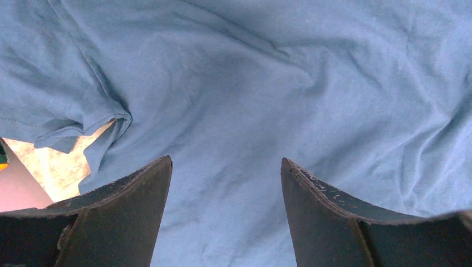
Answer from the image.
| side offset the cloth at x=236, y=83 | Right by 6 mm. |
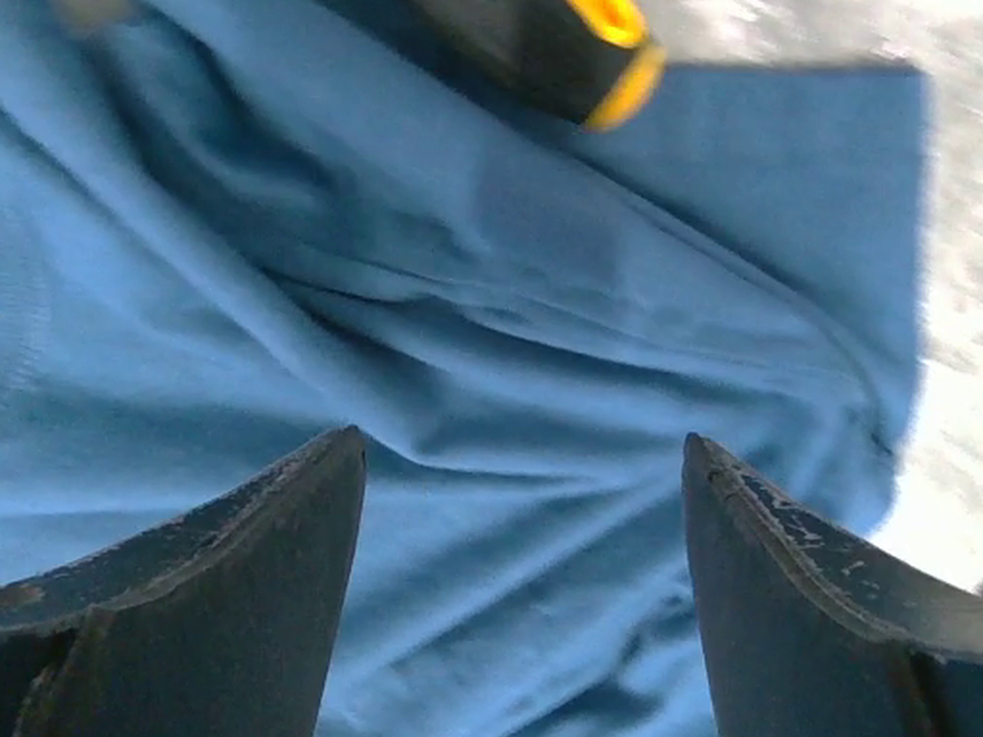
| side offset the soft creased teal-blue garment at x=141, y=248 | Left by 87 mm. |
